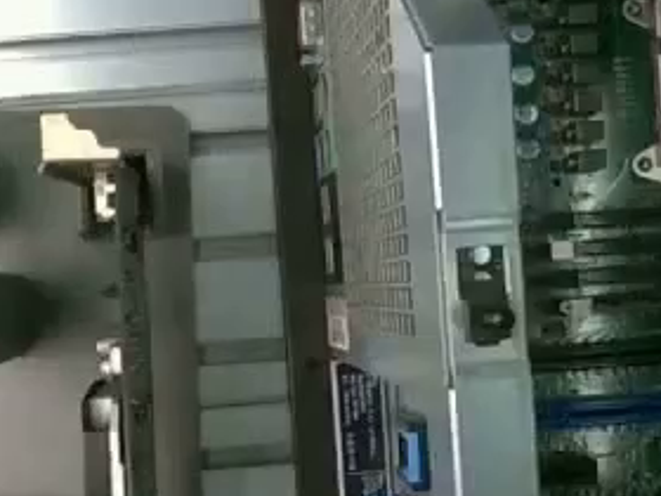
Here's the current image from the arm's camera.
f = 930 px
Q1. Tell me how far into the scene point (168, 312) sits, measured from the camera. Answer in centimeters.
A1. 34.0

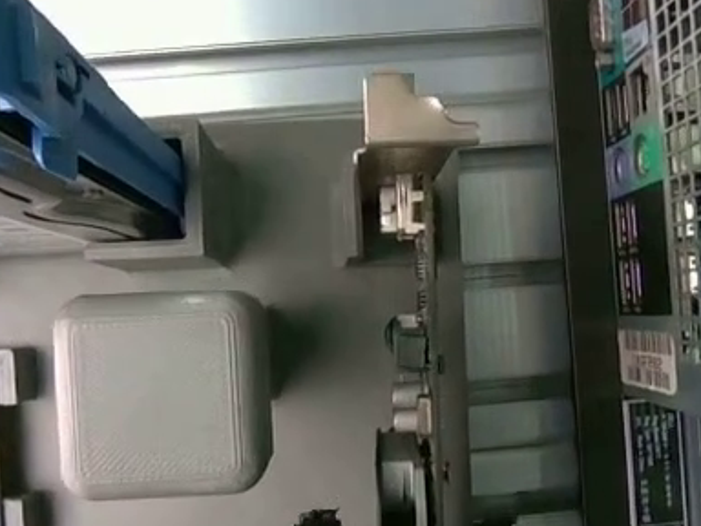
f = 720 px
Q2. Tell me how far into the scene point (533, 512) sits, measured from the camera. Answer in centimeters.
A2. 23.7

